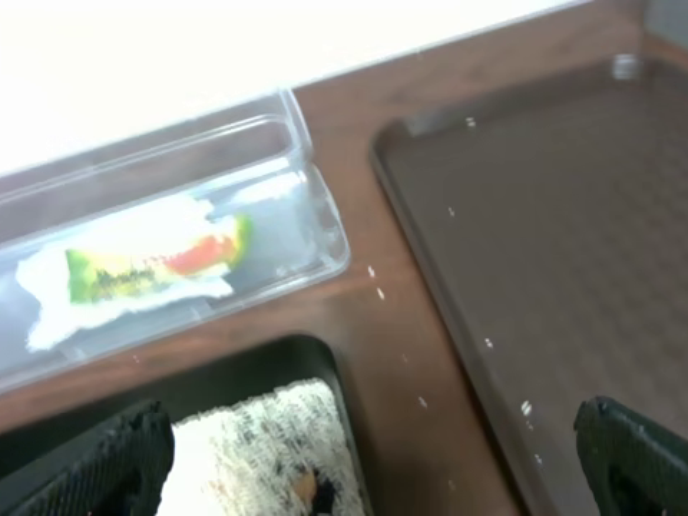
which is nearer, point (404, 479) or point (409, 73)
point (404, 479)
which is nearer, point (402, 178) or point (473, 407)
point (473, 407)
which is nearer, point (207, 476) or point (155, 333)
point (207, 476)
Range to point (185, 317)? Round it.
34cm
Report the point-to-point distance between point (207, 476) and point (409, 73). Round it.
47cm
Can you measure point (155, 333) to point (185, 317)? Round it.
2cm
